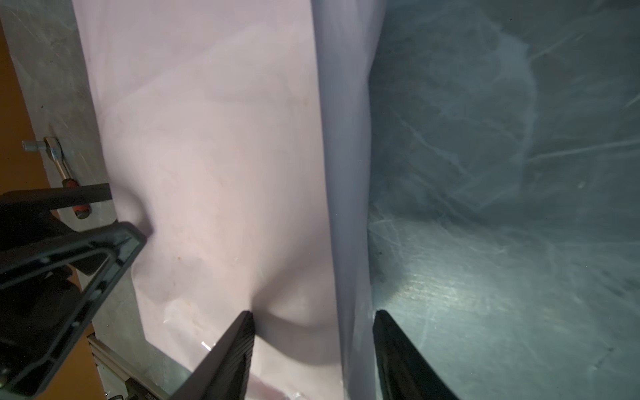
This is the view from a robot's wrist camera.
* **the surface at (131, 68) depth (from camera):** 8.8 cm.
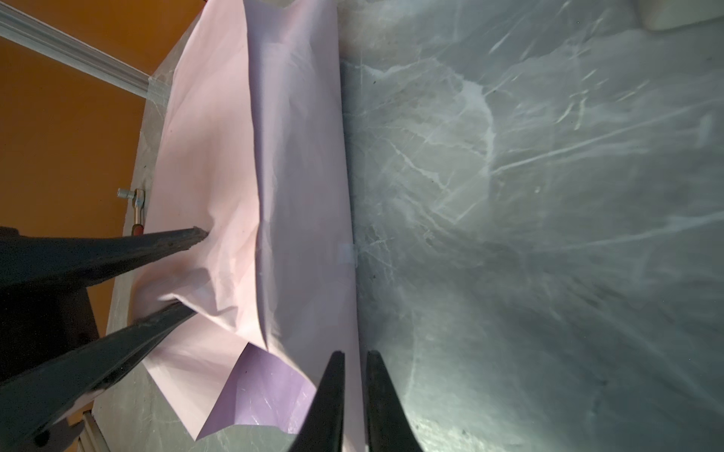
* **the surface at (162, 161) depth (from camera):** 18.6 cm.
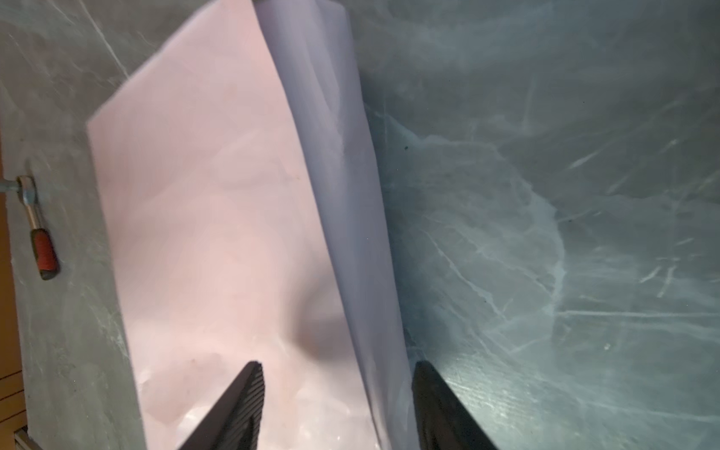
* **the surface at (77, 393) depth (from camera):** 36.7 cm.
